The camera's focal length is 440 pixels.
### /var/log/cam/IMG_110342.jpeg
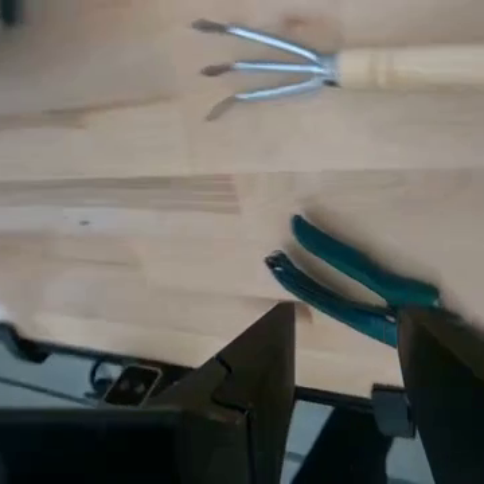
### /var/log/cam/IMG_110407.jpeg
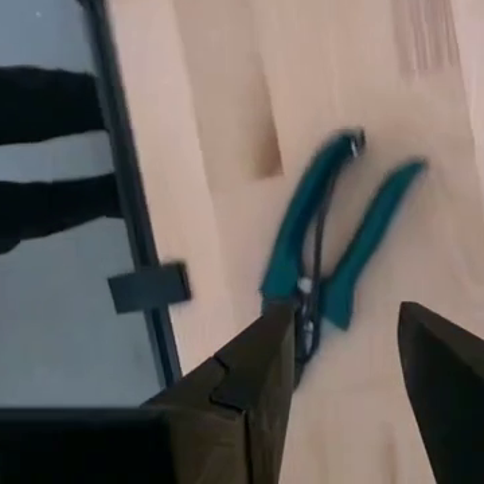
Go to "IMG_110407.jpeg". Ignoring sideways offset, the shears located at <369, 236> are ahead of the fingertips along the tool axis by ninety-three millimetres.
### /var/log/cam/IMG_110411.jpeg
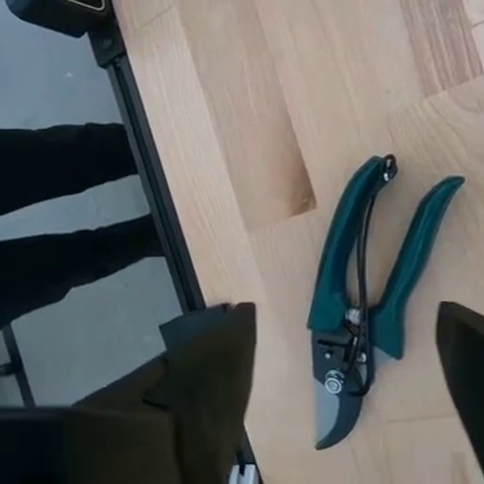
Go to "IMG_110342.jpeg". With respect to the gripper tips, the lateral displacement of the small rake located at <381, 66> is twenty-three millimetres right.
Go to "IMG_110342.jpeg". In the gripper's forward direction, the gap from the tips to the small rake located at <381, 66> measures one hundred four millimetres.
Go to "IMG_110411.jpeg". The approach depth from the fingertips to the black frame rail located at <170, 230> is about one hundred sixty-five millimetres.
